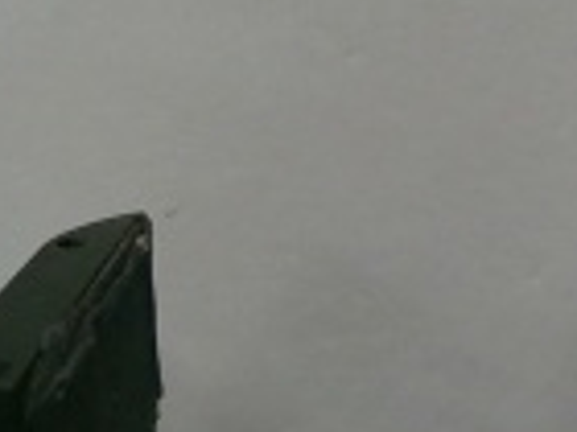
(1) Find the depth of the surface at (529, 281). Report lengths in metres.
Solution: 0.12 metres.
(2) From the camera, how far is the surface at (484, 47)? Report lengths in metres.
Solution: 0.14 metres.
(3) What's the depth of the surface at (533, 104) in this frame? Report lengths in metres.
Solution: 0.13 metres.
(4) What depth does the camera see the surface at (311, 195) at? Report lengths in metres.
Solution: 0.13 metres.
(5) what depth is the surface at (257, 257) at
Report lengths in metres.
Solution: 0.13 metres.
